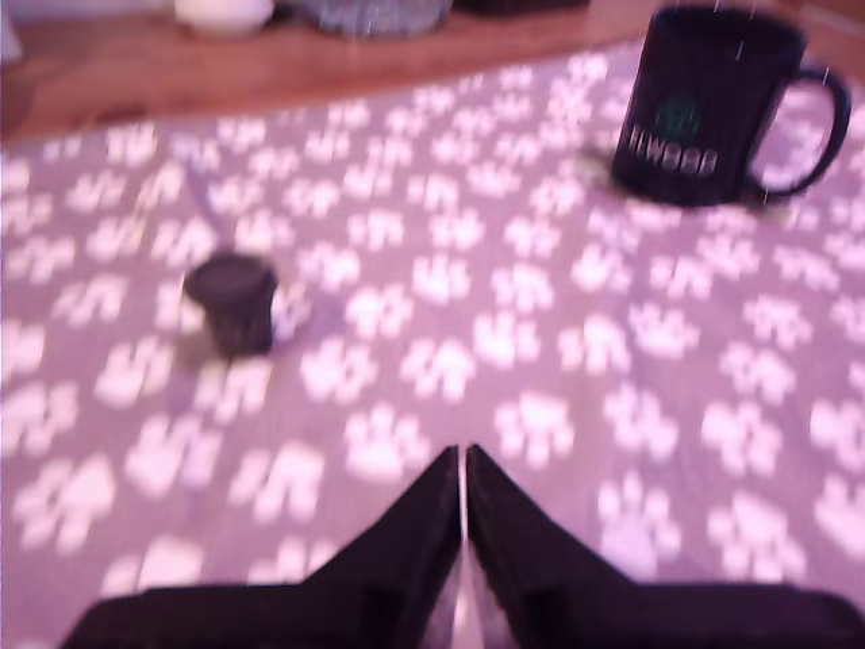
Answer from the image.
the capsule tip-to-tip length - 45 mm.
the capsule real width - 31 mm.
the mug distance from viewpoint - 323 mm.
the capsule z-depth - 232 mm.
